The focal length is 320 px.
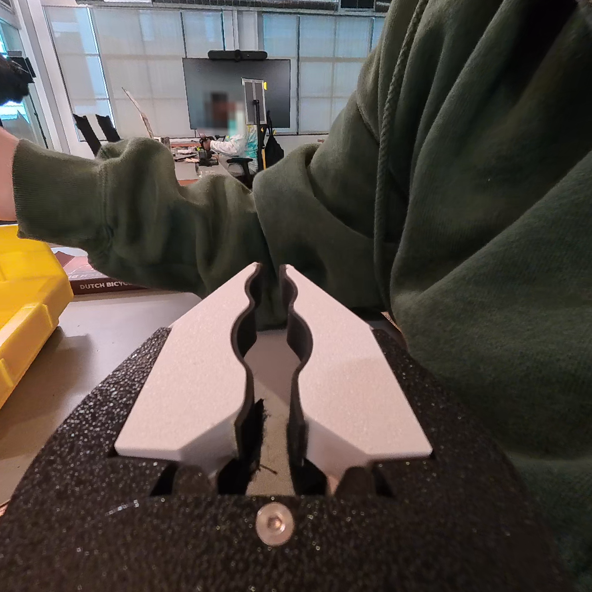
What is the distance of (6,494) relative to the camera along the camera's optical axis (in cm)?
16.4

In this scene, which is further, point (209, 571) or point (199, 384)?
point (199, 384)

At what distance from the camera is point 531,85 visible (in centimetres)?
17.1

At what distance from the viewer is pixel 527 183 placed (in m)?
0.18

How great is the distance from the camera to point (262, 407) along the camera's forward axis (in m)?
0.23

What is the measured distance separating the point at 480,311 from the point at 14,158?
30.5 cm

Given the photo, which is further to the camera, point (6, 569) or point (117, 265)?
point (117, 265)

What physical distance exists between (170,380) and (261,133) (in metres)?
3.13

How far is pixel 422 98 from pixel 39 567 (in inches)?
10.46

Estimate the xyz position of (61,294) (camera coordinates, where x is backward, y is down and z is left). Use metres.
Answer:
(-0.291, -0.002, 0.226)

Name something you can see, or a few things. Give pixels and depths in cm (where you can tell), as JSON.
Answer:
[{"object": "grey table", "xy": [103, 352], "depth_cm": 27.8}, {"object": "flat box", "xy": [87, 277]}]

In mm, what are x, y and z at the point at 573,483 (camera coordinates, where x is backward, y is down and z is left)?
(-136, 74, -108)

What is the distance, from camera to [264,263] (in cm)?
30.5

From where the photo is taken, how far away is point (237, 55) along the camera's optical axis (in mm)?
4850

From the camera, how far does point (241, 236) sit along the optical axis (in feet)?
0.94

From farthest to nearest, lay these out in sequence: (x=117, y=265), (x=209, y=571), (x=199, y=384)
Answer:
(x=117, y=265) > (x=199, y=384) > (x=209, y=571)

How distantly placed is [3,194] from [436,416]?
0.933 ft

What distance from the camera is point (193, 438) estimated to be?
6.4 cm
